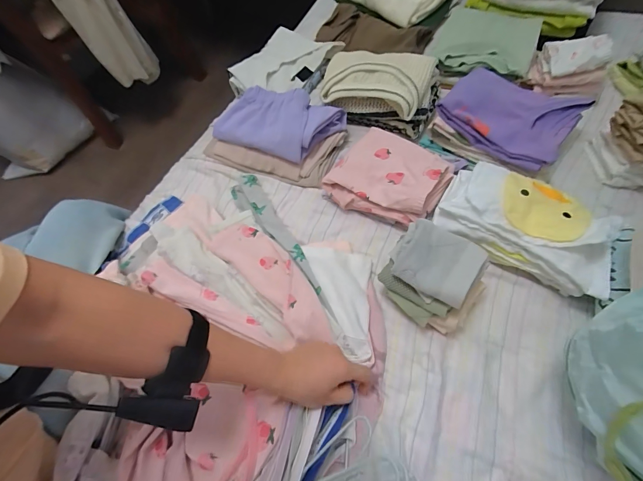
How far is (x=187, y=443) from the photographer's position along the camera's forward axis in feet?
1.296

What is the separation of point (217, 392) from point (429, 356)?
0.290m

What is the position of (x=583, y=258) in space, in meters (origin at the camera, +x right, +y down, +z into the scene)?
(0.341, 0.024, 0.428)

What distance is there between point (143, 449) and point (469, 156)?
634mm

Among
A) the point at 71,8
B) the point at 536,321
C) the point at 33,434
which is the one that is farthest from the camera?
the point at 71,8

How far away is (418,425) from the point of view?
0.413 metres

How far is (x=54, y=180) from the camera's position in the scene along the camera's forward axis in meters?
1.382

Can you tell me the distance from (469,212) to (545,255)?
0.360 feet

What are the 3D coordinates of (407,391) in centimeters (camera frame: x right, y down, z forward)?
(11.3, 20.0, 43.3)

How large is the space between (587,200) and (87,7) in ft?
4.620

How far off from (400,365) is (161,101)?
1685 mm

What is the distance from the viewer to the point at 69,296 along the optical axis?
25.6cm

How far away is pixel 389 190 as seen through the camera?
54.3 cm

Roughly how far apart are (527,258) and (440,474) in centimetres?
29.9

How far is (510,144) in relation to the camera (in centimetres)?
52.7

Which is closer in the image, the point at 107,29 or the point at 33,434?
the point at 33,434

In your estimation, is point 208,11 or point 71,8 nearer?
point 71,8

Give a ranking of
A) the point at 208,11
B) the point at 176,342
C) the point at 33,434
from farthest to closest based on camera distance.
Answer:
the point at 208,11 > the point at 33,434 > the point at 176,342

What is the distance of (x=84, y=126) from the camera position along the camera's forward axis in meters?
1.344

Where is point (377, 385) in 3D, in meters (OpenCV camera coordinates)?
(0.075, 0.194, 0.439)

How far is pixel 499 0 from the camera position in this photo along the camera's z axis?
26.69 inches

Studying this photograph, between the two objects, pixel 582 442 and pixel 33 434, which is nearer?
pixel 33 434

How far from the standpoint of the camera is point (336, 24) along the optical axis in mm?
782
